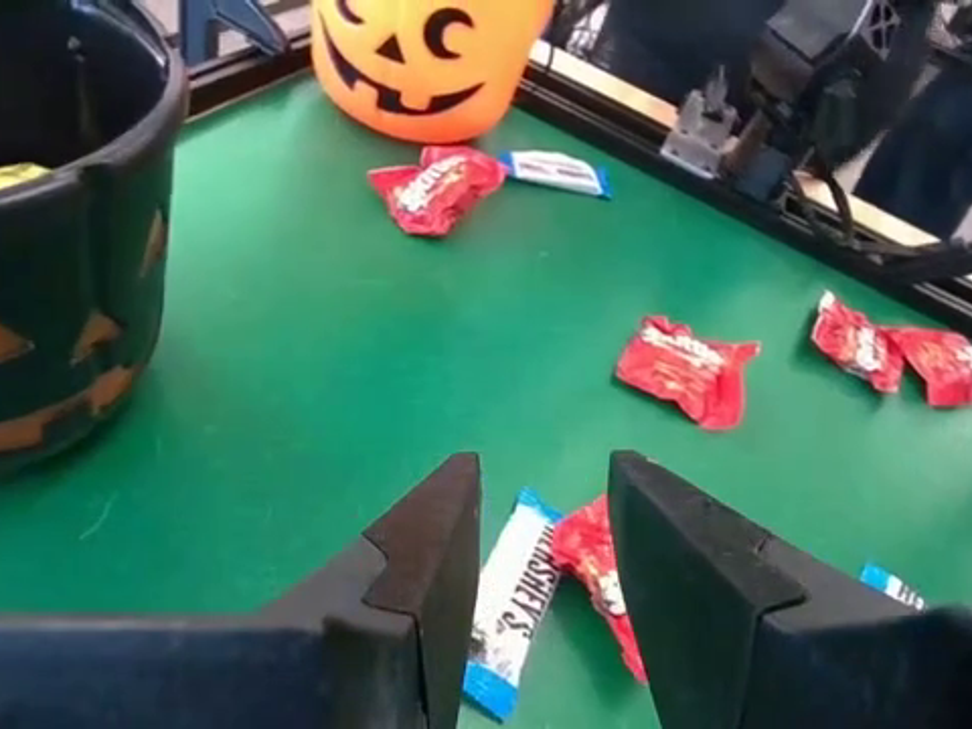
- For 'the gripper does not have the red packet @ <683, 367> on its ___ side' to be inaccurate in the camera view, which word goes in the blank, left or right?
- right
- As seen from the camera, a string stretched from the red packet @ <683, 367> to the gripper would run in which direction, right or left?
- left
